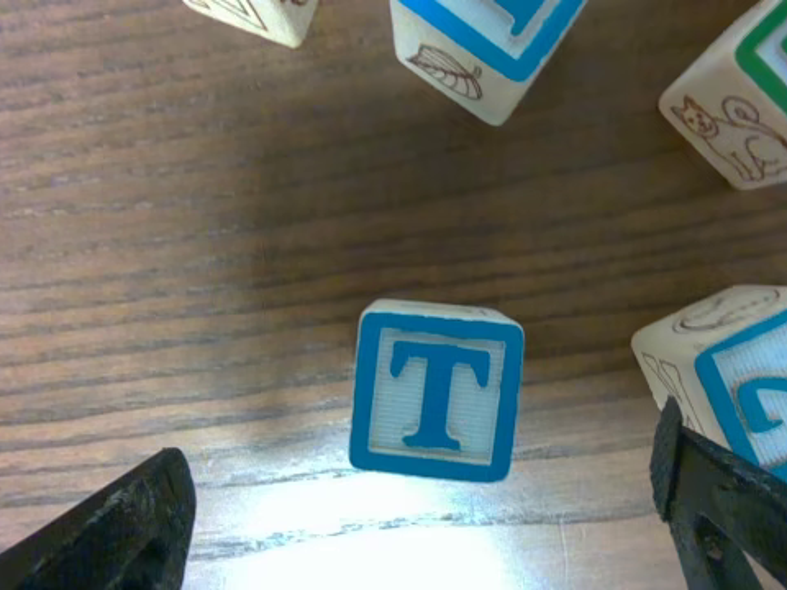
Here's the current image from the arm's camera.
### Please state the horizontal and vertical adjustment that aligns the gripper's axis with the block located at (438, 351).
To center the block located at (438, 351) on the tool axis, the gripper moves 0.005 m to the right and 0.022 m up.

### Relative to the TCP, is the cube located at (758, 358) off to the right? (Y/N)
Y

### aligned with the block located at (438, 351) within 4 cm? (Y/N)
Y

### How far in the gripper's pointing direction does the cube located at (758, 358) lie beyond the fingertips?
Measured along the approach axis, the fingertips are short of the cube located at (758, 358) by 0.011 m.

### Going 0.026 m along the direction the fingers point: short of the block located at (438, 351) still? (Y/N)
N

